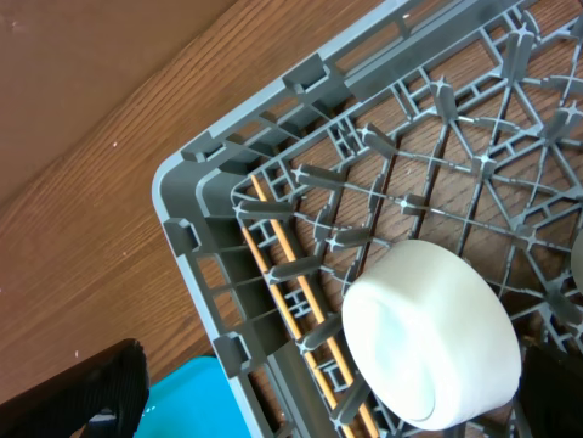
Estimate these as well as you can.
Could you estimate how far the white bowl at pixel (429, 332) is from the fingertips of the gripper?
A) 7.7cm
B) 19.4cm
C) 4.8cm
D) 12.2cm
D
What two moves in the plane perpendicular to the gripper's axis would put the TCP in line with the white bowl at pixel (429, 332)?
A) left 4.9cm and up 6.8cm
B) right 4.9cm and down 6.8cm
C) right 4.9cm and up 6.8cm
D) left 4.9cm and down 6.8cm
B
